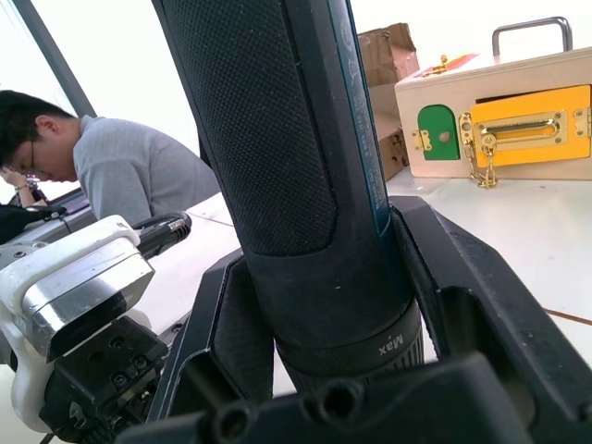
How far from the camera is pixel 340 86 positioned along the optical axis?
6.0cm

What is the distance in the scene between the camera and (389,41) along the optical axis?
0.55 metres

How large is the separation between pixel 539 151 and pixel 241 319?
382 mm

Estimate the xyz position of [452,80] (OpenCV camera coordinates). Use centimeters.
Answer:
(16.6, -14.6, 38.2)

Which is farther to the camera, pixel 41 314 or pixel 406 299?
pixel 41 314

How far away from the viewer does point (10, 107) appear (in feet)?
2.99

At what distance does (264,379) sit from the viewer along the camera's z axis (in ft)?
0.24

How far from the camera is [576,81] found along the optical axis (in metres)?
0.31

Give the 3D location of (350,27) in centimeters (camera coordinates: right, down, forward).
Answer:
(0.9, -3.4, 6.3)

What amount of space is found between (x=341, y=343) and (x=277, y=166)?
40mm

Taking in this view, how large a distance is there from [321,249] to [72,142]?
112.0cm

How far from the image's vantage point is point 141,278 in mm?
123

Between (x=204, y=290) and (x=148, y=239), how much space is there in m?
0.08

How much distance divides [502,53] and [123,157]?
31.62 inches

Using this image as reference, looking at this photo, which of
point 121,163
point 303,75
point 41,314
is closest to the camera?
point 303,75

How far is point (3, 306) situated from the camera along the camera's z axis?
11.0 cm

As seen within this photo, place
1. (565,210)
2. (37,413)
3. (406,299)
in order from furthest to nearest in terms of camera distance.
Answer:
(565,210) → (37,413) → (406,299)

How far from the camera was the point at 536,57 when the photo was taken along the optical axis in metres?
0.32

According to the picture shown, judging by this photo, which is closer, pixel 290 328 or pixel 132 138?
pixel 290 328

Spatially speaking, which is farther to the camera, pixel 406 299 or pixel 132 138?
pixel 132 138

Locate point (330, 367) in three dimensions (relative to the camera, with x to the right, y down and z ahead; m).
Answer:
(0.007, 0.032, 0.078)

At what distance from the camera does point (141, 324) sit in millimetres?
164

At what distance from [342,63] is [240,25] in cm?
1.8
